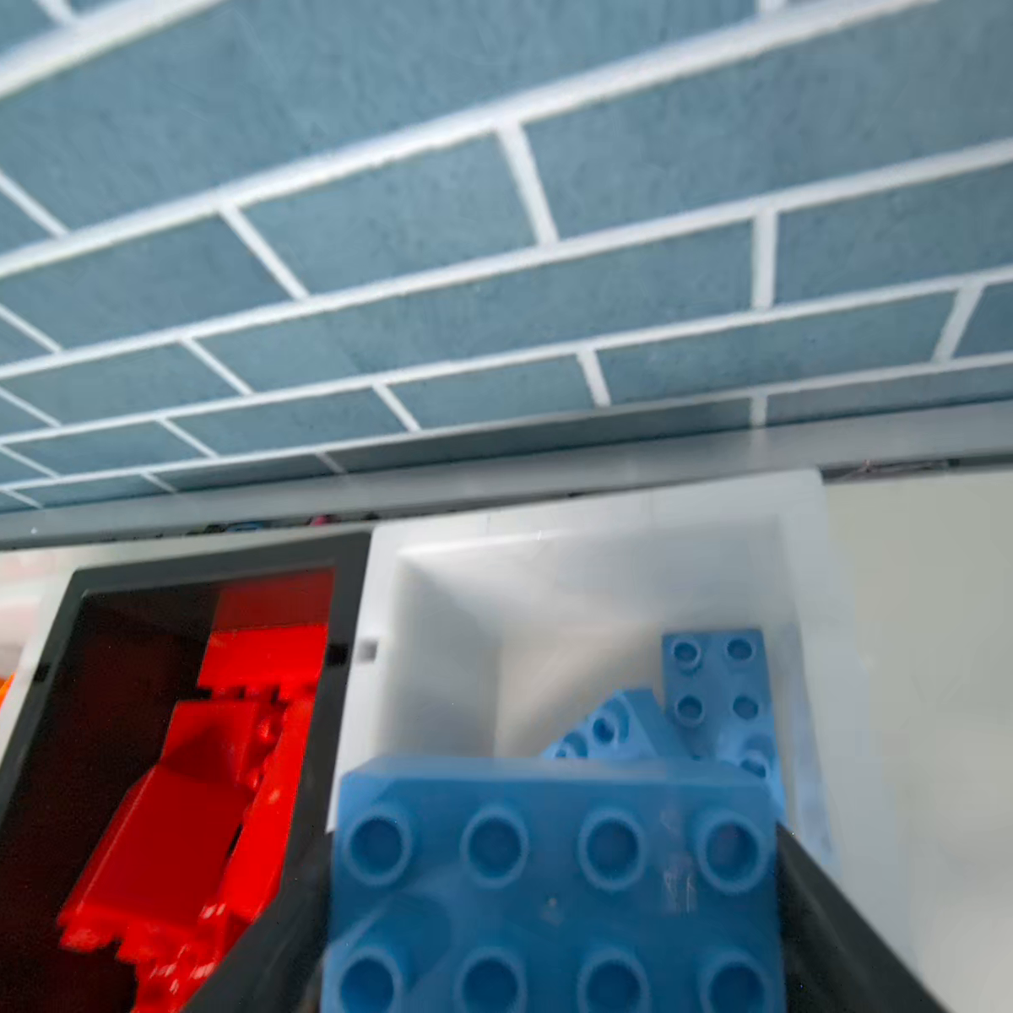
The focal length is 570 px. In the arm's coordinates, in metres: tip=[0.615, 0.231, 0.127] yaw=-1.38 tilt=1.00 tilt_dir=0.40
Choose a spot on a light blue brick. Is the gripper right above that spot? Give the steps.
Light blue brick: at (555, 878)
Spot straight below the gripper: (542, 849)
Error right in the picture ≈ 0.010 m
Error up in the picture ≈ -0.003 m
Picture right, in the arm's axes = (cos(yaw), sin(yaw)) = (cos(-1.38), sin(-1.38)) = (0.190, -0.982)
Picture up, in the arm's axes = (-sin(yaw), cos(yaw)) = (0.982, 0.190)
Move = error right · picture right + error up · picture up = 0.010 · (0.190, -0.982) + (-0.003) · (0.982, 0.190) = (-0.001, -0.010) m
Target = tip + move = (0.615, 0.231) + (-0.001, -0.010) = (0.614, 0.221) m
Length of the move = √((-0.001)² + (-0.010)²) = 0.010 m
Lined up (within 0.02 m)? 0.010 < 0.02, so yes
